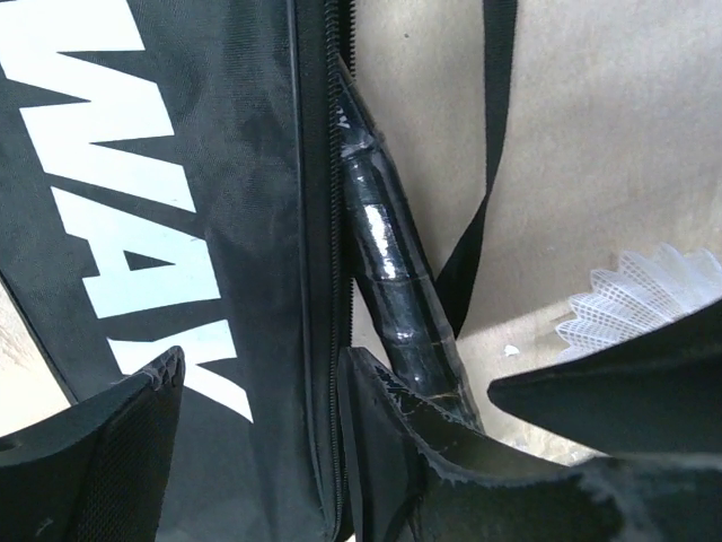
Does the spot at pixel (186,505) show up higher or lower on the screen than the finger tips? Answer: lower
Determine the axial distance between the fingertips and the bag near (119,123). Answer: about 5.8 cm
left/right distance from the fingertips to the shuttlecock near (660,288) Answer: right 14.5 cm
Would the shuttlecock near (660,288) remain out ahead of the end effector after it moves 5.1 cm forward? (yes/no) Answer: no
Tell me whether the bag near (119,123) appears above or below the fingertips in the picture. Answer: above
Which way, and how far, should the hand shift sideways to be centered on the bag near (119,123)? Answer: left 4.9 cm
